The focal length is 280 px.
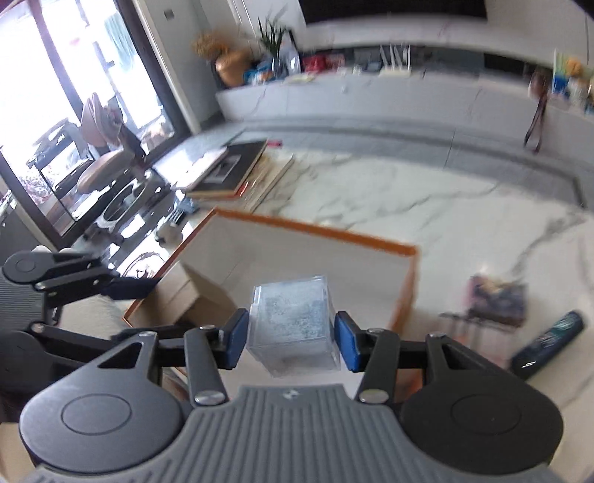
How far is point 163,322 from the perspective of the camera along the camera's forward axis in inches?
6.86

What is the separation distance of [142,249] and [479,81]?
1786 mm

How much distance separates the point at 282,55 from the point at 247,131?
696mm

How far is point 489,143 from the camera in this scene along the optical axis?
1216 millimetres

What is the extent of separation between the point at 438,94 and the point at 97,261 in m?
1.72

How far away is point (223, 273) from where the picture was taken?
42.8cm

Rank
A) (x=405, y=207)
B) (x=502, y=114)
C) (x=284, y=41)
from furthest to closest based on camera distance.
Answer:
1. (x=284, y=41)
2. (x=502, y=114)
3. (x=405, y=207)

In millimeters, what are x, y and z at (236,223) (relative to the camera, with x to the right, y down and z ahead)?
(-92, -28, 416)

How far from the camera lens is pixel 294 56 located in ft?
6.00

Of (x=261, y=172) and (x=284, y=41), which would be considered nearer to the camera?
(x=261, y=172)

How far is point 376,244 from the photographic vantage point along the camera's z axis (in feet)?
0.97

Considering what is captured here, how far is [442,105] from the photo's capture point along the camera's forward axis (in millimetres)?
1335

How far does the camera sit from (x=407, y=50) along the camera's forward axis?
1.37m

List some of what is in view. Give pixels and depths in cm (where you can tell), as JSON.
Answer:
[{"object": "orange-rimmed tray", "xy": [316, 230]}, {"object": "marble floor", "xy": [446, 223], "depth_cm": 41.8}, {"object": "clear plastic cube", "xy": [293, 325]}, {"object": "dark teal bottle", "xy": [549, 344]}, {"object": "blurred colourful packet", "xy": [498, 299], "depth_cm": 27.9}]

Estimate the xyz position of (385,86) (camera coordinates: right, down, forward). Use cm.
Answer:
(54.1, -95.5, 146.6)

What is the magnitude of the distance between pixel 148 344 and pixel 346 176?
0.55m

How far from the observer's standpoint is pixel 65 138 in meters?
1.40

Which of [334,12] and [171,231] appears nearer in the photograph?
[171,231]
